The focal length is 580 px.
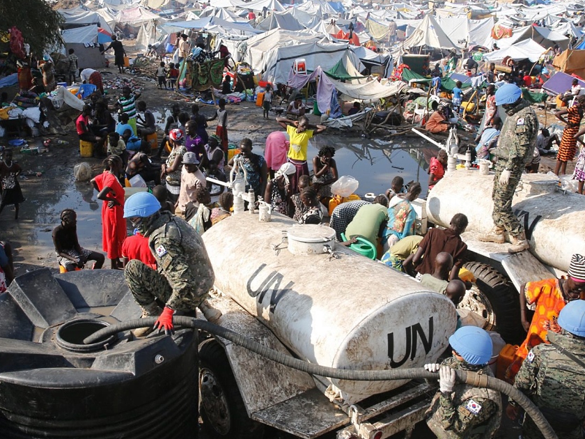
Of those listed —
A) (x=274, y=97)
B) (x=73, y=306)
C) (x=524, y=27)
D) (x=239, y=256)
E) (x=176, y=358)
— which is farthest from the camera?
(x=524, y=27)

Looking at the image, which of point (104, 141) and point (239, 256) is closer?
point (239, 256)

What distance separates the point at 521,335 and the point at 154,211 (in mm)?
4378

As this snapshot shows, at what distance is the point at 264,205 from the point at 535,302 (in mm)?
2798

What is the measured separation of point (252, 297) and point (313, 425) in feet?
4.29

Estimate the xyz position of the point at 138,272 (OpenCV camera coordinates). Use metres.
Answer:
(-1.08, 0.37, 4.04)

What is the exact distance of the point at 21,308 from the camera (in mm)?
4250

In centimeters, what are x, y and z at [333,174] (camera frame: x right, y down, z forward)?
(63, -70, 919)

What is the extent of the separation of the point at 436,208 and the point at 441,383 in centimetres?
409

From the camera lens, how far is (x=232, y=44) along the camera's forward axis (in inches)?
991

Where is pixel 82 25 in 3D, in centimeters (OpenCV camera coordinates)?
(-948, -877, 2563)

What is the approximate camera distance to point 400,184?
27.4 ft

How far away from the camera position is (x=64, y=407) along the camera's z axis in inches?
133

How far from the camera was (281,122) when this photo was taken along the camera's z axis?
34.8 feet

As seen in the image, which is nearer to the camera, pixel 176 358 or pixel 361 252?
pixel 176 358

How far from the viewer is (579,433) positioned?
4.55 metres

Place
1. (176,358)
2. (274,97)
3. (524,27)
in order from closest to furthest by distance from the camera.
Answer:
1. (176,358)
2. (274,97)
3. (524,27)

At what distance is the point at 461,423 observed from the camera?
3945mm

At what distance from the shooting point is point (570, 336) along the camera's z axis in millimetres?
4450

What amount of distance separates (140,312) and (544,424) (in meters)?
2.86

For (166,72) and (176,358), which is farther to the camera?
(166,72)

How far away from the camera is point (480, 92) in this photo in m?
20.3

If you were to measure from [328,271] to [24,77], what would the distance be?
52.1ft
